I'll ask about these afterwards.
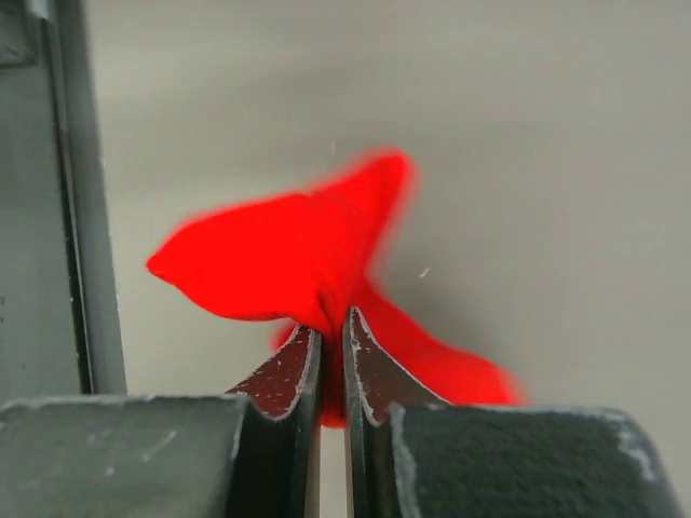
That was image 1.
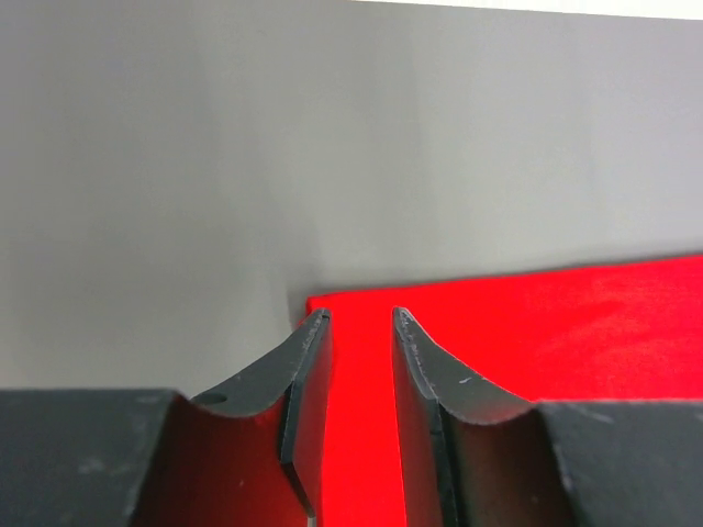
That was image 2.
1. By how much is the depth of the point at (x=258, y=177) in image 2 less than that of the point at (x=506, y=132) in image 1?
8.6 inches
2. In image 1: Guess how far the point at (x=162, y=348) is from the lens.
15.9 inches
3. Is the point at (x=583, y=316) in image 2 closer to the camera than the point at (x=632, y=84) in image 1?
yes
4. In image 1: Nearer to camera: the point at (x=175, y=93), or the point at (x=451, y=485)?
the point at (x=451, y=485)
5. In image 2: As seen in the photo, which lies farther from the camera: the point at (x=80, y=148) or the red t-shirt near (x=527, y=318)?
the red t-shirt near (x=527, y=318)
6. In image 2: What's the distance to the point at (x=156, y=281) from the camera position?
7.9 inches
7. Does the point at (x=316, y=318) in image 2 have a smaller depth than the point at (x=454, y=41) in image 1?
yes
